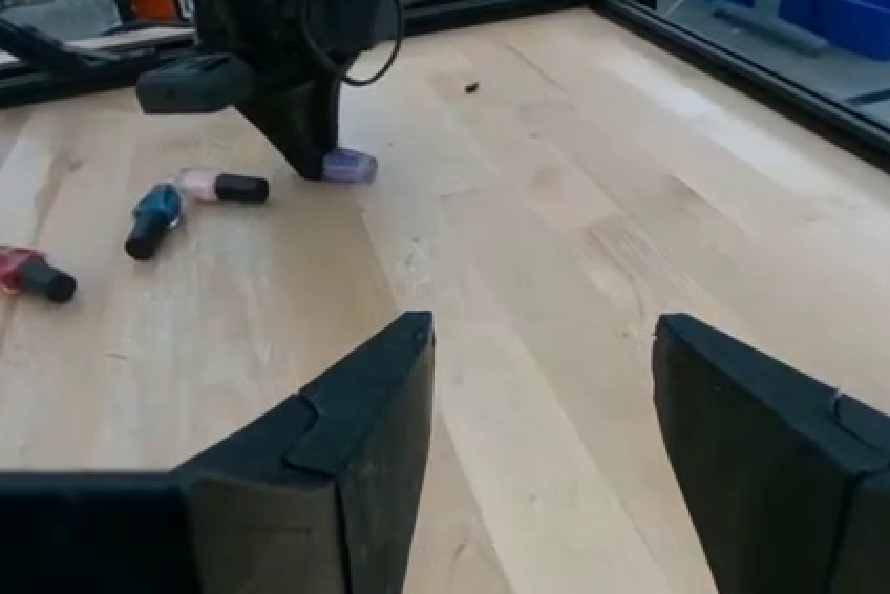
[request] Should the end effector go left or right so it's aligned with the black cap @ 43,280?
(A) right (B) left
[reply] B
[request] What is the projected distance from the fingertips to the black cap @ 43,280 along the approach direction?
(A) 15 in (B) 28 in (C) 9 in (D) 51 in
[reply] C
